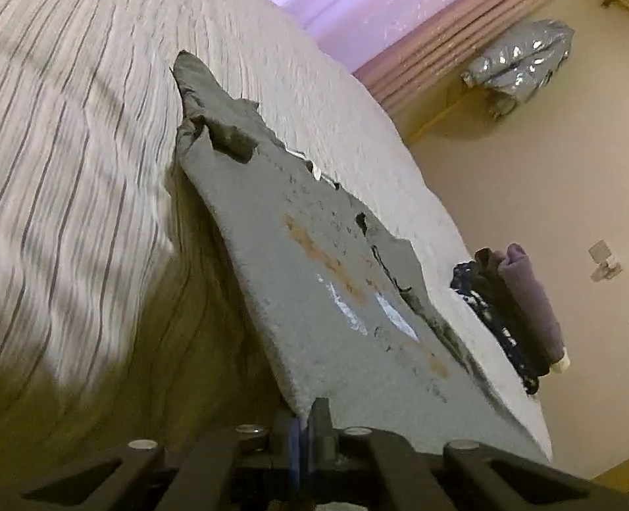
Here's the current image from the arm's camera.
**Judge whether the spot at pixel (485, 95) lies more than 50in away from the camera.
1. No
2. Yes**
2

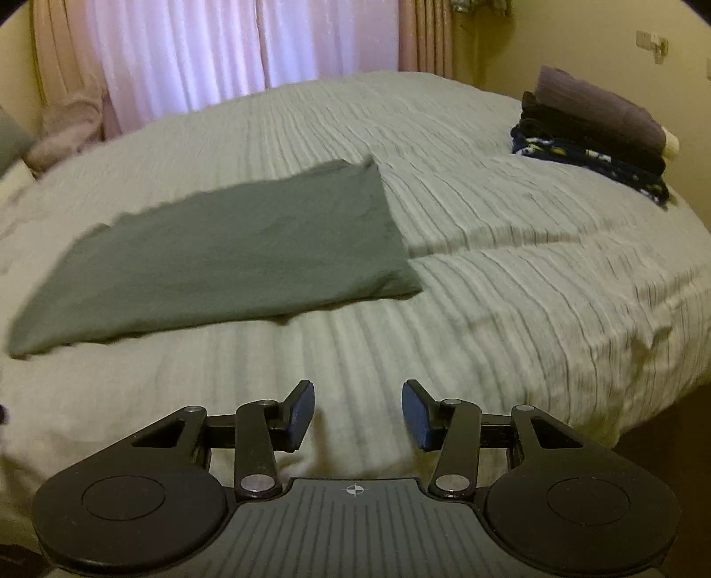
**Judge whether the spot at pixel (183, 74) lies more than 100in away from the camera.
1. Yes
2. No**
2

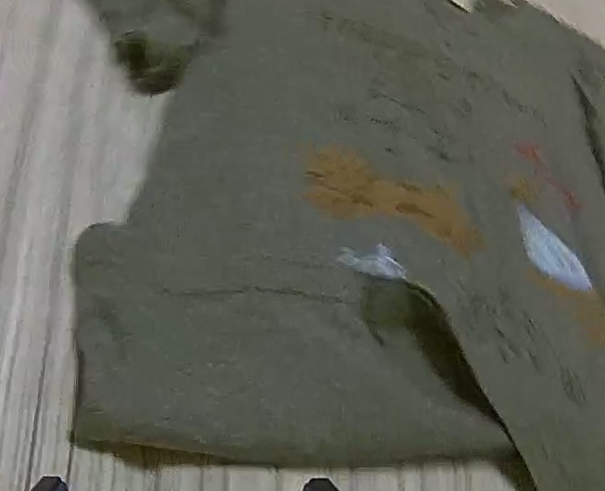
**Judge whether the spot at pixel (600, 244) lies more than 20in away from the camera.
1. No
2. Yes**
1

